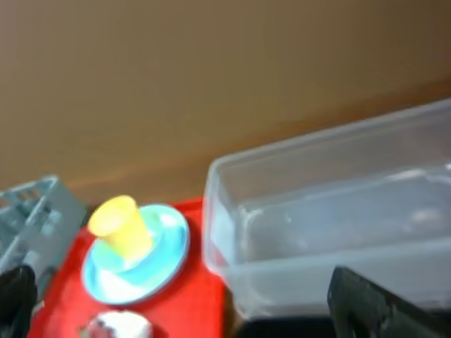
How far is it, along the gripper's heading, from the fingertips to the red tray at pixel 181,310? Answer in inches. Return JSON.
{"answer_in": 8.1}

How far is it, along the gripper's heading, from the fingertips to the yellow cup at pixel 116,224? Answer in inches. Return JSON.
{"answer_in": 11.3}

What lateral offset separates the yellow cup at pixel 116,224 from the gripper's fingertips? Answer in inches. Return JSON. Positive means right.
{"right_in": -3.7}

